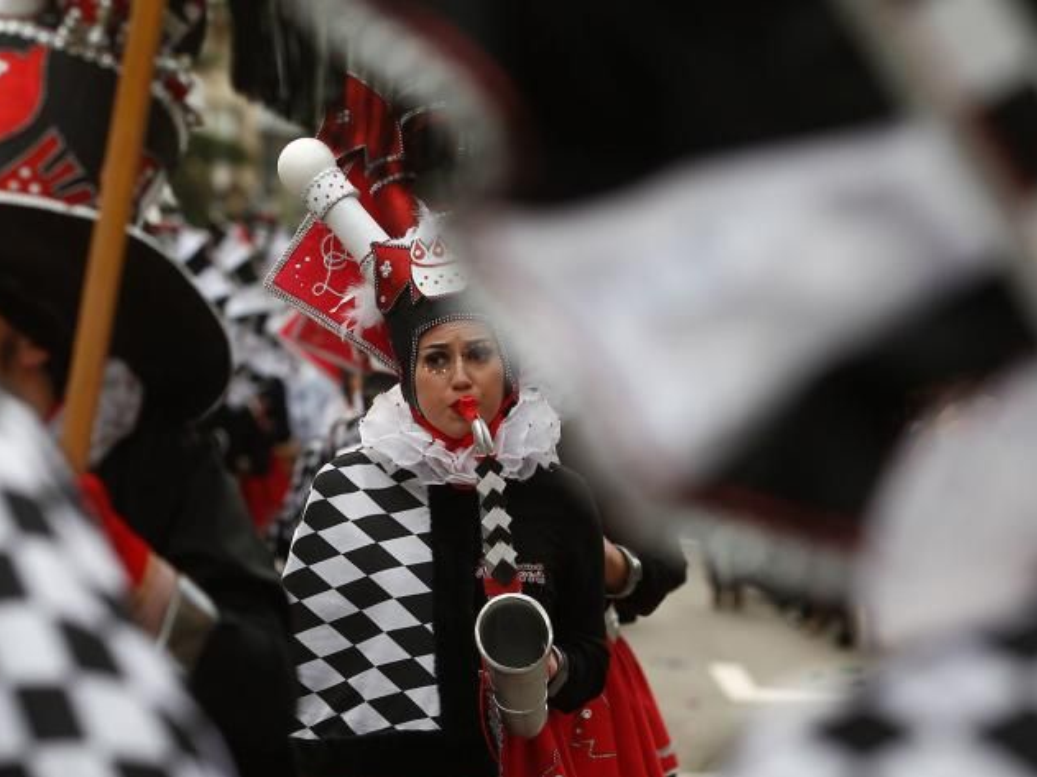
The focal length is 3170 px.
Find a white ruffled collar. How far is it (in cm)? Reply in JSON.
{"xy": [460, 464], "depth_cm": 492.4}
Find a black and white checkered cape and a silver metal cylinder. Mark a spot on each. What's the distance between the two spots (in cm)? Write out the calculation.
Black and white checkered cape: at (364, 602), depth ~ 487.3 cm
Silver metal cylinder: at (516, 659), depth ~ 473.1 cm
Difference across the image ~ 24.6 cm
Depth difference = 487.3 - 473.1 = 14.2 cm
Straight-line distance = sqrt(difference across the image**2 + depth difference**2) = sqrt(24.6**2 + 14.2**2) = 28.4 cm
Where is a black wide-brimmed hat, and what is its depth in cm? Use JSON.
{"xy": [33, 207], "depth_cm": 365.8}
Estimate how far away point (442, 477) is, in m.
4.93
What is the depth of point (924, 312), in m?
2.63
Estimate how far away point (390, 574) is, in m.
4.88
